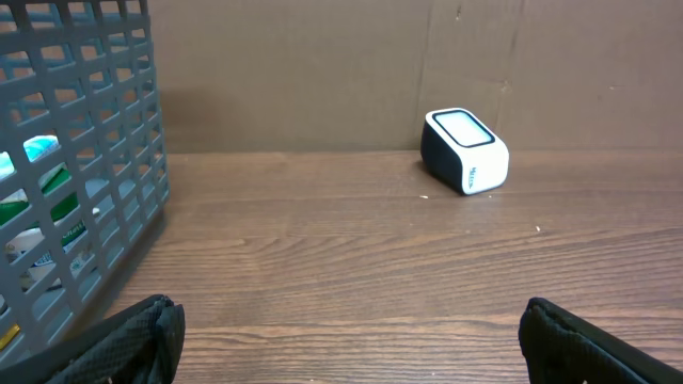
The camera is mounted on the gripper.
In this shot, the vertical image direction of the basket seen at 53,41 with respect to the white barcode scanner seen at 465,155 is up.
the depth move for the white barcode scanner seen at 465,155 to reach the basket seen at 53,41, relative to the camera, is closer
Which way the basket seen at 53,41 moves to reach the white barcode scanner seen at 465,155, left or right in the image: right.
